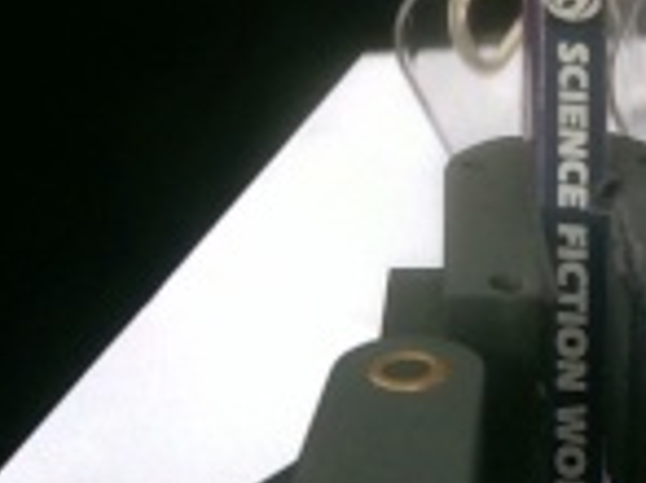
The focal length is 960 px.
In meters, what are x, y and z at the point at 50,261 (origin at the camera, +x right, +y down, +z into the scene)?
(-0.373, 0.023, 1.420)

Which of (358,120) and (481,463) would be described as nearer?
(481,463)

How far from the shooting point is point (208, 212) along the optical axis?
1615mm

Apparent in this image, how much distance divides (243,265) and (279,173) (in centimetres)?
8.1

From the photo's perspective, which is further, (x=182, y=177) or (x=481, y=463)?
(x=182, y=177)

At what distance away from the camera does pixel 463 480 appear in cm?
6.0

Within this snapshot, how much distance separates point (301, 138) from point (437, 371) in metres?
0.56

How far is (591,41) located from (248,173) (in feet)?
5.20

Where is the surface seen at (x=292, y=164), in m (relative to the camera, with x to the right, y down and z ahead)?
(-0.017, -0.049, 0.604)

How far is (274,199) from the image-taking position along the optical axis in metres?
0.58

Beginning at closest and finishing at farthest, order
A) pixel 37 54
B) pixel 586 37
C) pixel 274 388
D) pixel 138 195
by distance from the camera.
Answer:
pixel 586 37
pixel 274 388
pixel 37 54
pixel 138 195

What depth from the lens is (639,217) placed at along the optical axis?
8.6 centimetres

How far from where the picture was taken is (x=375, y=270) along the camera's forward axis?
0.48m

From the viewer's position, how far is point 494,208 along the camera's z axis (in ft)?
0.30

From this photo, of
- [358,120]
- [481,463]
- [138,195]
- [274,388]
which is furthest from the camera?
[138,195]

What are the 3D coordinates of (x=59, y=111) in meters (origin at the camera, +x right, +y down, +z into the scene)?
(-0.363, -0.186, 1.401)

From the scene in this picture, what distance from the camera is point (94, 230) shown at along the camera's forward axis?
4.797 feet

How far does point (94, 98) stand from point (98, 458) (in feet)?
3.35

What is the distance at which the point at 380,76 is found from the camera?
0.64 m

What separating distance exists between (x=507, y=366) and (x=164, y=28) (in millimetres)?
1479

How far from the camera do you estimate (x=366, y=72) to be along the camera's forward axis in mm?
649

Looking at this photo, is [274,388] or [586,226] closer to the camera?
[586,226]
